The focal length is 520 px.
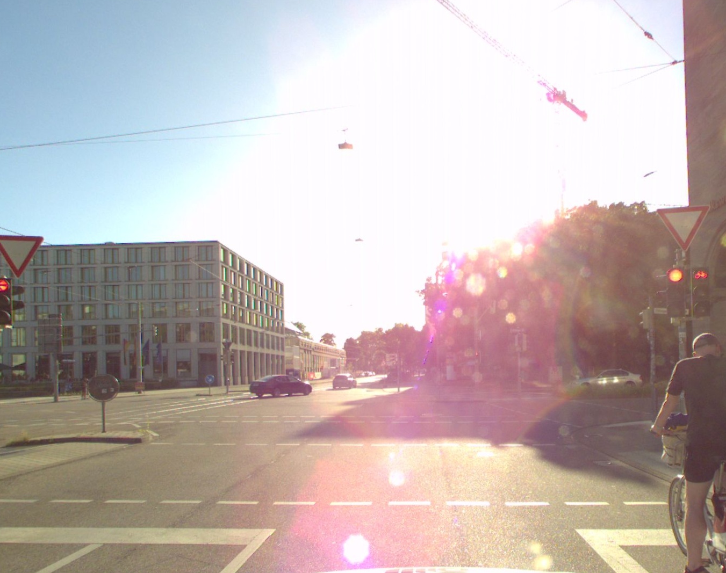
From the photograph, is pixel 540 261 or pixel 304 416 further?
pixel 540 261

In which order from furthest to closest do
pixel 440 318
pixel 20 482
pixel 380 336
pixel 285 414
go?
1. pixel 380 336
2. pixel 440 318
3. pixel 285 414
4. pixel 20 482

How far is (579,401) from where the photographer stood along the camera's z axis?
2150 centimetres

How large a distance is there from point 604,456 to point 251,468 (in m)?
6.25

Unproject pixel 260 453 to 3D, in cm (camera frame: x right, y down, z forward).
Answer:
(-196, 320, 999)

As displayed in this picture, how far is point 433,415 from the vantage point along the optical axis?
698 inches

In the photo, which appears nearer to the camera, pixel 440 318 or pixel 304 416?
pixel 304 416

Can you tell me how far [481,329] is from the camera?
1769 inches

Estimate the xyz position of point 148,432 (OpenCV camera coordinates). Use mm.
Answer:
(-5522, 3802, 13820)

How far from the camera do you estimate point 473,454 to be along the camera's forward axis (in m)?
9.33

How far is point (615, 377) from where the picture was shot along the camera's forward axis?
100ft

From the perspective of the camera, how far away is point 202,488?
274 inches

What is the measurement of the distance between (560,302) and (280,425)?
102ft

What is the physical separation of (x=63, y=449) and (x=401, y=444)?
6.72 m

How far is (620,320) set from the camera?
41.1m

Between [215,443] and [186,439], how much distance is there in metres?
1.21

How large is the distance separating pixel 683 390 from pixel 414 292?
162 ft

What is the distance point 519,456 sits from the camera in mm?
8997

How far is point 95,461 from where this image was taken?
953cm

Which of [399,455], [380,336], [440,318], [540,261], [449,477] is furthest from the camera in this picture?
[380,336]

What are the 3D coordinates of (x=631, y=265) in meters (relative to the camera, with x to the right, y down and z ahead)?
(22.20, -1.74, 41.54)

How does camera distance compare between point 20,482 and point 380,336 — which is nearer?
point 20,482

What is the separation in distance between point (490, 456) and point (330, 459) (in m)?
2.96
